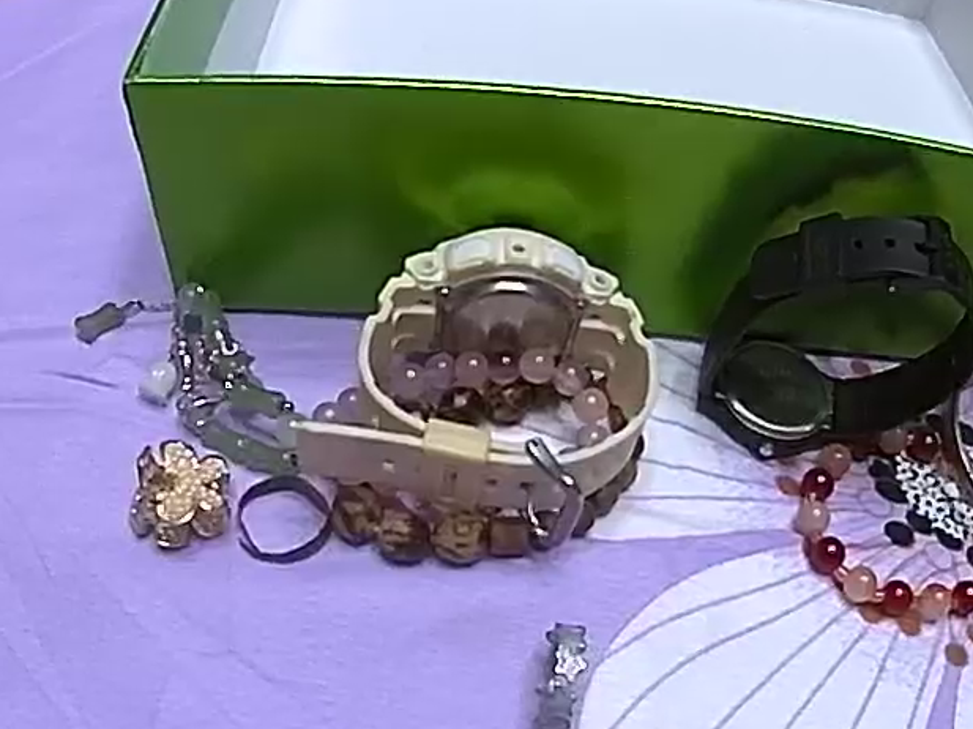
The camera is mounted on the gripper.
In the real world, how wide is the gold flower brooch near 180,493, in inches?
0.8
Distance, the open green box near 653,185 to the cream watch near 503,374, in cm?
5.6
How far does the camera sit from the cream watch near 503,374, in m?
0.223
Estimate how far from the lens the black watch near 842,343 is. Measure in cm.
23.8
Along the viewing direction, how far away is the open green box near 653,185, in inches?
7.9
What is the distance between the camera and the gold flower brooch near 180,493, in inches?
8.1
